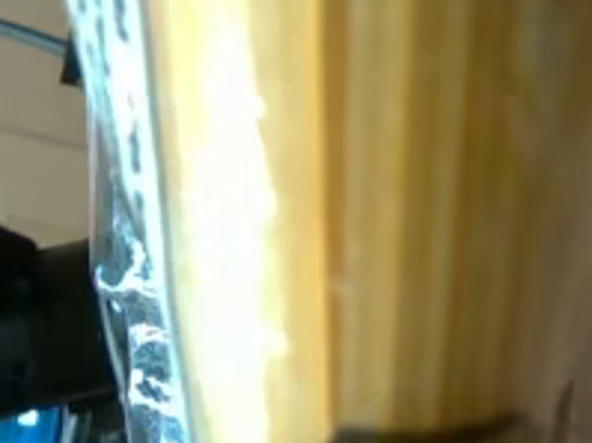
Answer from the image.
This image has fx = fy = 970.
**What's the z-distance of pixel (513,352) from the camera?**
6.0 cm

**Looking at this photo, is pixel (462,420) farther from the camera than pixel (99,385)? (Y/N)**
N

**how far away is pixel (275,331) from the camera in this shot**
6.1 cm

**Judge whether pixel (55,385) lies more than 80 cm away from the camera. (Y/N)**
N

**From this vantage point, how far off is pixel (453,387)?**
6.0 cm

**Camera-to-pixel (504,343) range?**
6.0 cm

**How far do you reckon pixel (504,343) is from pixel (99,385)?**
28.9 cm

